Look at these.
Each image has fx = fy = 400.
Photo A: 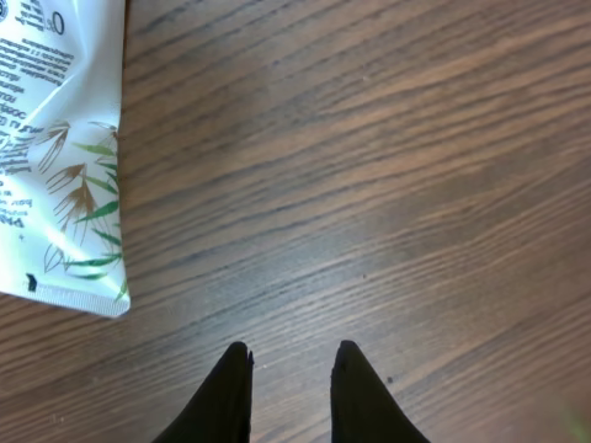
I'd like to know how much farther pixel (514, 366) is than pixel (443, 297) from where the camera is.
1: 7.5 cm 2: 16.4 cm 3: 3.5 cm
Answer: 3
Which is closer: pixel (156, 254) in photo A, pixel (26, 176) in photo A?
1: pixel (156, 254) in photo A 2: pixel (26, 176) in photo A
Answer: 2
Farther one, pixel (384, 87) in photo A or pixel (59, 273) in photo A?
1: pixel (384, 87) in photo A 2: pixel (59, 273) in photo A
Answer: 1
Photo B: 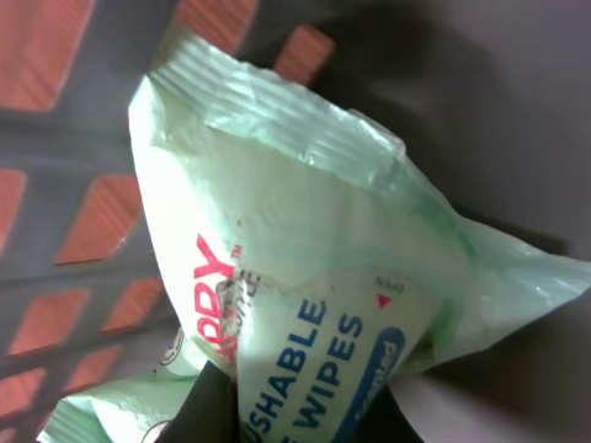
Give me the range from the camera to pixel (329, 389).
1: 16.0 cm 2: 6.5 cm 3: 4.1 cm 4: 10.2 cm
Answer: 2
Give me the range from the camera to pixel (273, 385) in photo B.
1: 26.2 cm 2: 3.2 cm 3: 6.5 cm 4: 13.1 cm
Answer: 3
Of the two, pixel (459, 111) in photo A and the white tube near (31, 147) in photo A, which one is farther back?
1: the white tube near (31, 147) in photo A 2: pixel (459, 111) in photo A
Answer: 2
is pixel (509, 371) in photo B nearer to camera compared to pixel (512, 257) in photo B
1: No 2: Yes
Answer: 1
